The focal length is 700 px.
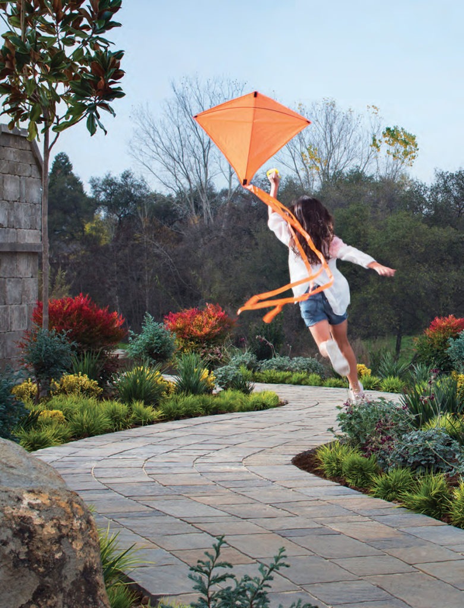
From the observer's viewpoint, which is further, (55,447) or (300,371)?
(300,371)

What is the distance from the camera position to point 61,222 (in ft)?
99.8

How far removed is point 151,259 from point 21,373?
18949 mm

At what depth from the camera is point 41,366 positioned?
8211 millimetres

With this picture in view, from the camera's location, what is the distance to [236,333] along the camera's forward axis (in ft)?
68.6

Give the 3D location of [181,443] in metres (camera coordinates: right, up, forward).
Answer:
(-0.47, -1.31, 6.54)

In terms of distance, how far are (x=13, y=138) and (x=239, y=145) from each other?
22.8 feet

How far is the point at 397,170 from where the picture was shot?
2373cm

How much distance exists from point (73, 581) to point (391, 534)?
2.48m

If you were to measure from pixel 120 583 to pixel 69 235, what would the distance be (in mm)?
28347

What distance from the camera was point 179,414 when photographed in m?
8.20

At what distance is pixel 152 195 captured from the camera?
26.0 m

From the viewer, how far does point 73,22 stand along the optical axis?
26.5ft

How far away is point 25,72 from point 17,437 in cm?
469

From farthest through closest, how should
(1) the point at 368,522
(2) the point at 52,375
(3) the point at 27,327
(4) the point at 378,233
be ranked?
(4) the point at 378,233, (3) the point at 27,327, (2) the point at 52,375, (1) the point at 368,522

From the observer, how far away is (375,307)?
19484mm

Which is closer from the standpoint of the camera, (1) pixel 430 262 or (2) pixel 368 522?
(2) pixel 368 522

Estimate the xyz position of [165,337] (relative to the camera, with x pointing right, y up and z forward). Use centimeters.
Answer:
(-98, -49, 1025)

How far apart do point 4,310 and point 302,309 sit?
7.02m

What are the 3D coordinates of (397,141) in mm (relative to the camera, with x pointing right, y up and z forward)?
(5631, 5520, 23734)

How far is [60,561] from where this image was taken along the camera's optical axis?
6.15ft

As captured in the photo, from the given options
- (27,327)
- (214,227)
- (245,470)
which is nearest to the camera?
(245,470)
